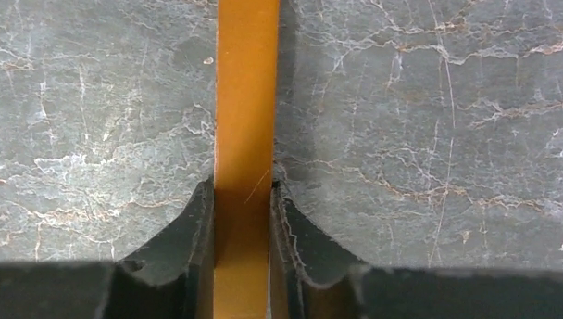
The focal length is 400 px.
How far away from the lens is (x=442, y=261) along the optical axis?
0.167 meters

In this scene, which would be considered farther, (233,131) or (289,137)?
(289,137)

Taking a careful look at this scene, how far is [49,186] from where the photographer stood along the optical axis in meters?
0.149

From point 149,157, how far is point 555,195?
0.518 feet

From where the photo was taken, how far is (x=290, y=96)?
0.489 ft

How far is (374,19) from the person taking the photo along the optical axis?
0.146m

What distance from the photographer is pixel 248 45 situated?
0.409ft

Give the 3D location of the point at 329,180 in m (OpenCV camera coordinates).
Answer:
(0.018, 0.008, 0.157)

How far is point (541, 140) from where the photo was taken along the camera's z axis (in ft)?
0.523

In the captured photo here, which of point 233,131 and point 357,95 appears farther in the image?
point 357,95

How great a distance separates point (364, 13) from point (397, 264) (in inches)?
3.87

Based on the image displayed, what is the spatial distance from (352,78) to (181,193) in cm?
7.8

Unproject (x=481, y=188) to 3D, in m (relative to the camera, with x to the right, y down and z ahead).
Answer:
(0.077, 0.011, 0.162)

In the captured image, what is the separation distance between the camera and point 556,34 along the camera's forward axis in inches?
5.98

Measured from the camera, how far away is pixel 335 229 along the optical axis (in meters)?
0.161

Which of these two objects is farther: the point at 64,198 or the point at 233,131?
the point at 64,198

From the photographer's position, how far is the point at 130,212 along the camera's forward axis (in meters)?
0.154

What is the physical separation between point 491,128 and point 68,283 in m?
0.160

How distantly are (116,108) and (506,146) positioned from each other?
0.149 meters

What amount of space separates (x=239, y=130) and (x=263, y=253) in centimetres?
4.4

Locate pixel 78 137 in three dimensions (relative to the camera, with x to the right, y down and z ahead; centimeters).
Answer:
(-7.8, -0.8, 14.6)
